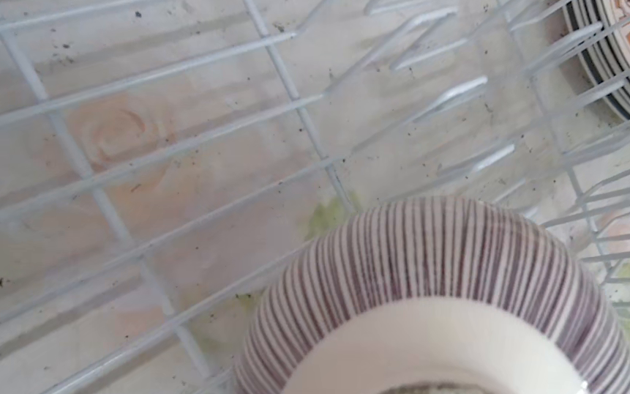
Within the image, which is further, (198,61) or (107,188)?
(198,61)

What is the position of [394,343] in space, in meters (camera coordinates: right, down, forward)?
(0.015, 0.026, 0.092)

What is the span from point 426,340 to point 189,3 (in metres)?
0.196

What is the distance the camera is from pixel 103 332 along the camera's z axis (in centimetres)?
20.2

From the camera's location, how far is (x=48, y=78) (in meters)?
0.218

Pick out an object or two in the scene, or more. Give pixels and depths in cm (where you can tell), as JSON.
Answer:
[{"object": "small purple-striped bowl", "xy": [437, 321], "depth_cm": 9.1}, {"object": "white wire dish rack", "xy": [56, 101]}]

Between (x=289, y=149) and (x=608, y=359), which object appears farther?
(x=289, y=149)

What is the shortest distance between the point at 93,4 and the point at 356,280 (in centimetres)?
17.4

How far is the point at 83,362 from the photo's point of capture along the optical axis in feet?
0.650

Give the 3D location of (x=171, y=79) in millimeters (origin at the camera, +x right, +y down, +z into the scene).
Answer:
(-55, -43, 233)

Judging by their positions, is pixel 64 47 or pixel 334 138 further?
pixel 334 138

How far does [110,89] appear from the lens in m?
0.204

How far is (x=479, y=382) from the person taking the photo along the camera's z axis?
3.22 inches

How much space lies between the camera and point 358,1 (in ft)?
0.904

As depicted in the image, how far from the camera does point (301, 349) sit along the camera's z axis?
10.4 centimetres

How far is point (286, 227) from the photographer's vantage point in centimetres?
23.5

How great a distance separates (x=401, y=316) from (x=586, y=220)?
0.270 metres

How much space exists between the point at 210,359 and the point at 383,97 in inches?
5.82
